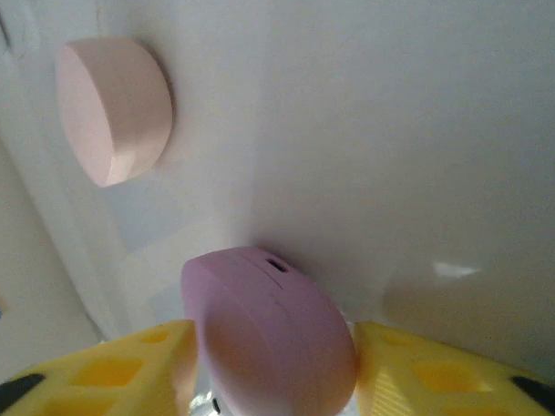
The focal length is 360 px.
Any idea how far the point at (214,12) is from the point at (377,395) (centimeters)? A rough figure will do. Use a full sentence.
The actual distance between the point at (214,12) and the point at (377,395) is close to 9 cm.
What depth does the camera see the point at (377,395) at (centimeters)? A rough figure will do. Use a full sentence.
Relative to the camera, the point at (377,395) sits at a depth of 7 cm.
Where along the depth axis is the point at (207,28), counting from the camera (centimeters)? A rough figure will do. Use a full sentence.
The estimated depth of the point at (207,28) from the camera is 9 cm.
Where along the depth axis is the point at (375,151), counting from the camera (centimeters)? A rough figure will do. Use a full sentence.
In camera coordinates, the point at (375,151) has a depth of 7 cm.
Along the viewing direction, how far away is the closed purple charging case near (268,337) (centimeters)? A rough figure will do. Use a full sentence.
The closed purple charging case near (268,337) has a depth from the camera of 8 cm.
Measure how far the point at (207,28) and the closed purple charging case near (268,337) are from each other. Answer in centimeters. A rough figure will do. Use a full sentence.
The real-world distance between the point at (207,28) and the closed purple charging case near (268,337) is approximately 8 cm.
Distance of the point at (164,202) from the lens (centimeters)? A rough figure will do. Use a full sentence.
The camera depth at the point at (164,202) is 16 cm.
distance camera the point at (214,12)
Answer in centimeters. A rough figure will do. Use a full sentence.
The camera is separated from the point at (214,12) by 9 cm.
